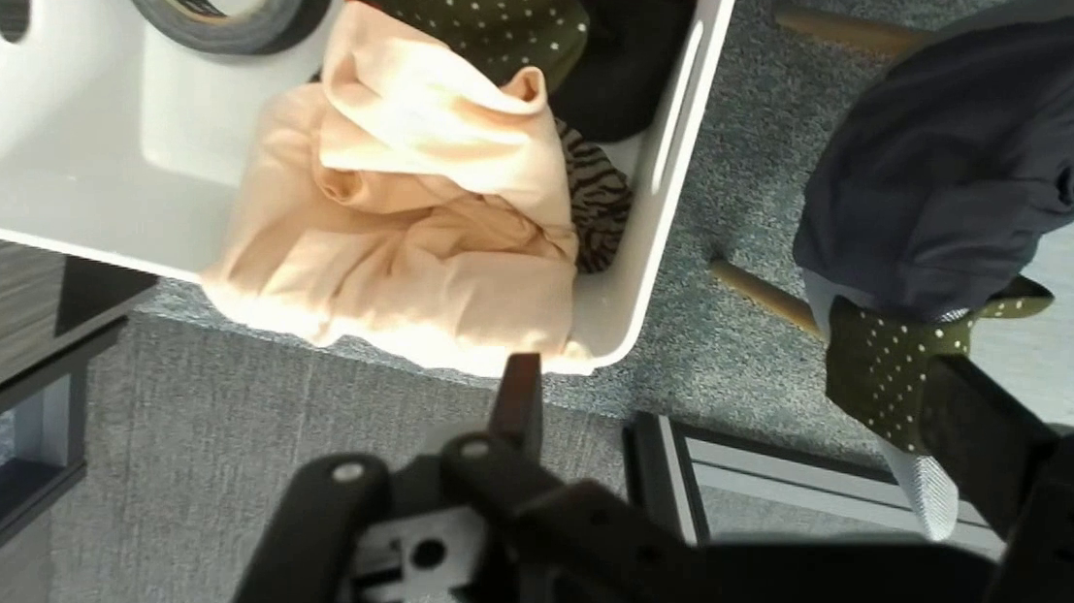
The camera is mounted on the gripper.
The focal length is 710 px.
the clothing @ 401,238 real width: 20.6 cm
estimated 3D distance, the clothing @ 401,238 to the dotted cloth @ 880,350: 31.2 cm
